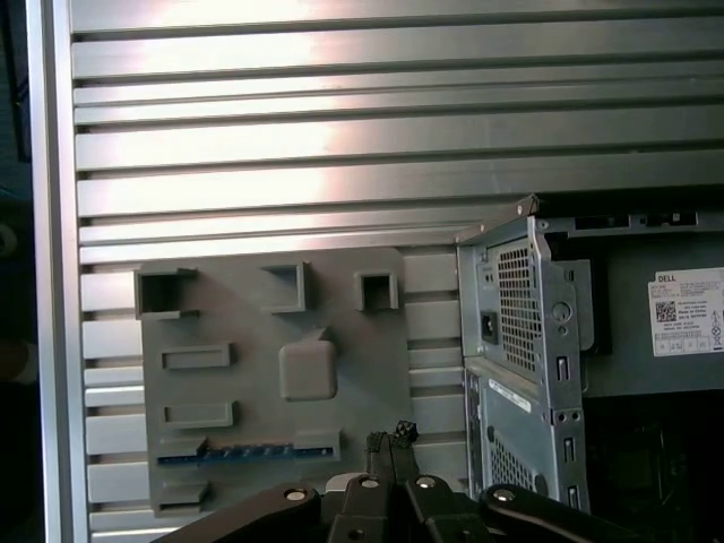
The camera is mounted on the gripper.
the spot at pixel <680, 243> distance from the spot at pixel <718, 320> (metres): 0.044
the spot at pixel <718, 320> distance from lens (metres): 0.225
camera-nearest of the spot at pixel <680, 243> and the spot at pixel <190, 401>: spot at pixel <680, 243>
viewer distance to the spot at pixel <614, 40> (metres): 0.391
